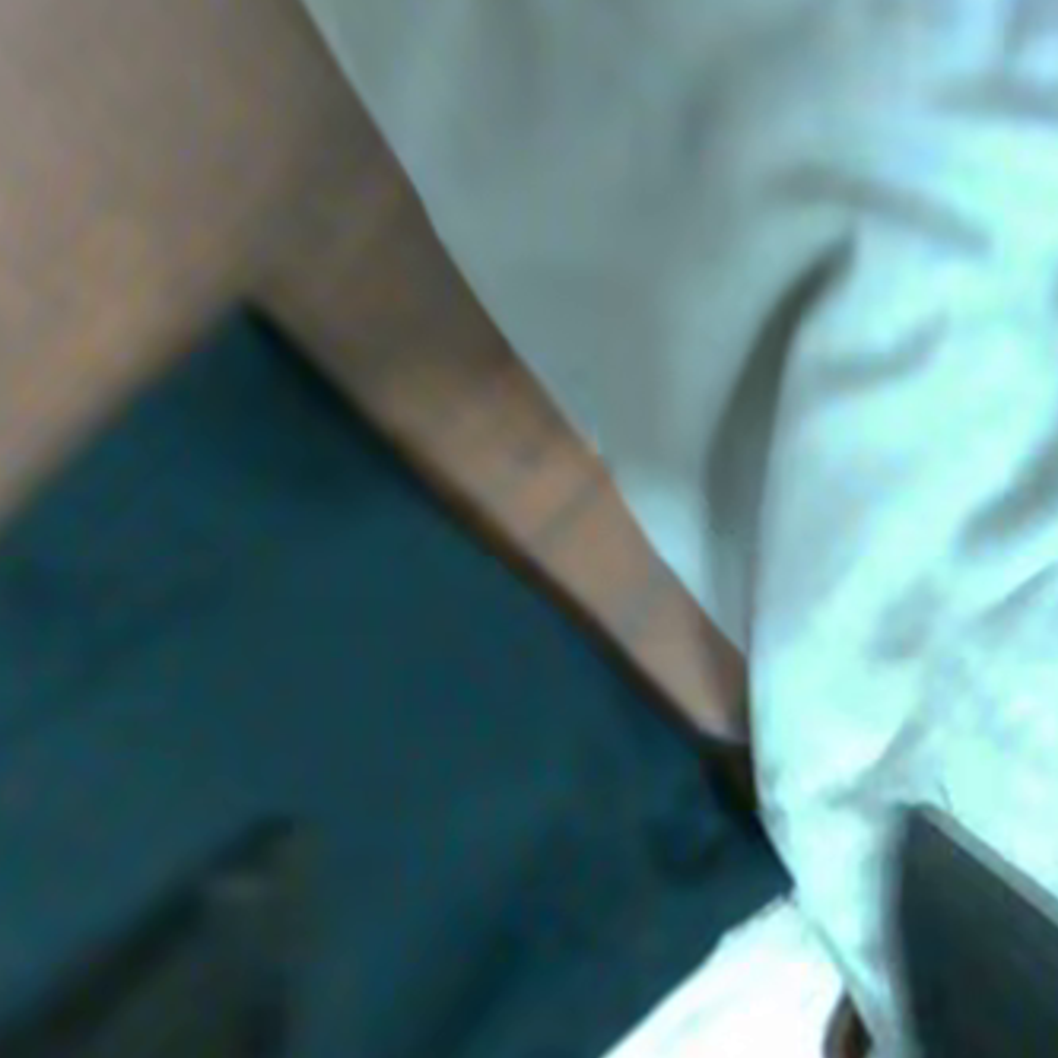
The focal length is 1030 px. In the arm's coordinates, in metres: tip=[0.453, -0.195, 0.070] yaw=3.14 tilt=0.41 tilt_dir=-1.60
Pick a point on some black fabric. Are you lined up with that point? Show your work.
Black fabric: at (233, 649)
Going straight down, the gripper lands at: (584, 713)
Offset right in the picture ≈ -0.059 m
Offset up in the picture ≈ 0.011 m
Picture right, in the arm's axes = (cos(yaw), sin(yaw)) = (cos(3.14), sin(3.14)) = (-1.000, 0.002)
Picture up, in the arm's axes = (-sin(yaw), cos(yaw)) = (-0.002, -1.000)
Move = offset right × picture right + offset up × picture up = -0.059 × (-1.000, 0.002) + 0.011 × (-0.002, -1.000) = (0.059, -0.011) m
Goal = tip + move = (0.453, -0.195) + (0.059, -0.011) = (0.512, -0.206) m
Distance to move = √(0.059² + (-0.011)²) = 0.060 m
Lined up (within 0.02 m)? 0.060 ≥ 0.02, so no
